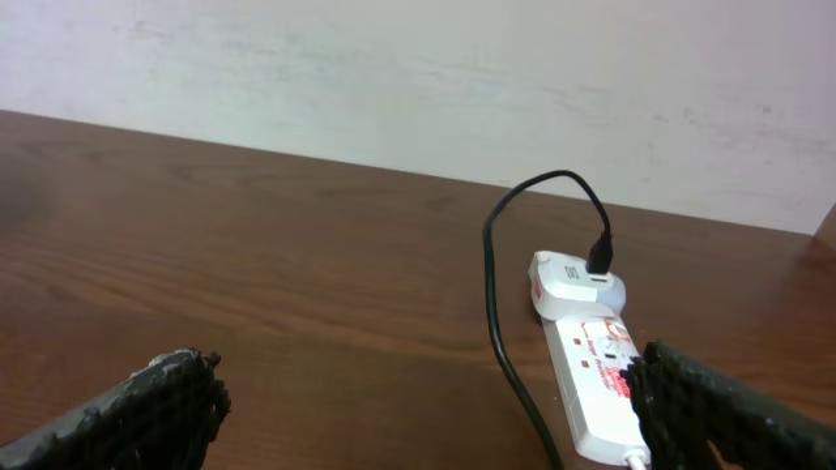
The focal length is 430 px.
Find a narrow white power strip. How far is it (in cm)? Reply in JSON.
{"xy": [579, 299], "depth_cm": 34.1}
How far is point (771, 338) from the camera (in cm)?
40.1
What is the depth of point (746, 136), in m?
0.577
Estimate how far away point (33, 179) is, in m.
0.477
